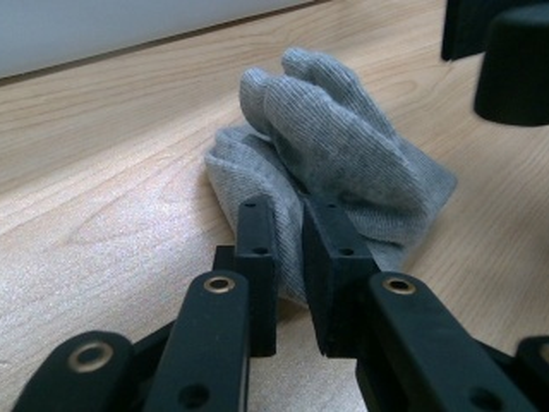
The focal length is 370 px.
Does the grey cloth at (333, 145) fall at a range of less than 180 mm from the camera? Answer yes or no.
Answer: Yes
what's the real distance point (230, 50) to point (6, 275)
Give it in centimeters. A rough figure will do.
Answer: 14 cm
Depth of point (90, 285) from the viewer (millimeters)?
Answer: 98 mm
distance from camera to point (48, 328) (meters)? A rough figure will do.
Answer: 0.09 m
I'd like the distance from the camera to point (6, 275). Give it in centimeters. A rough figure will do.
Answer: 9 cm
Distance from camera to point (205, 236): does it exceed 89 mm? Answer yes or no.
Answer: Yes
